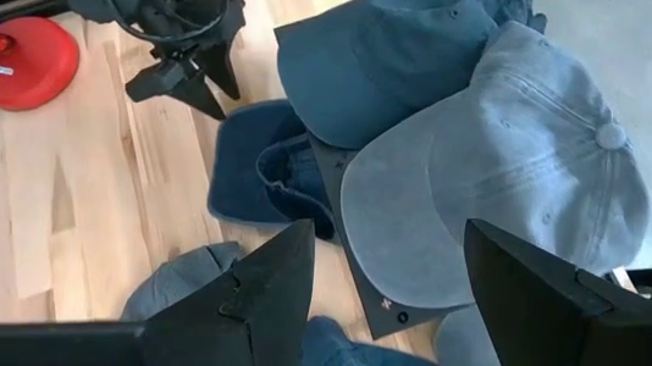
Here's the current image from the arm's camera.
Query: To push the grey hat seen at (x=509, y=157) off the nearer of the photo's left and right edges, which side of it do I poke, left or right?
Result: left
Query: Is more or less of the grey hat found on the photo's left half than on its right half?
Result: less
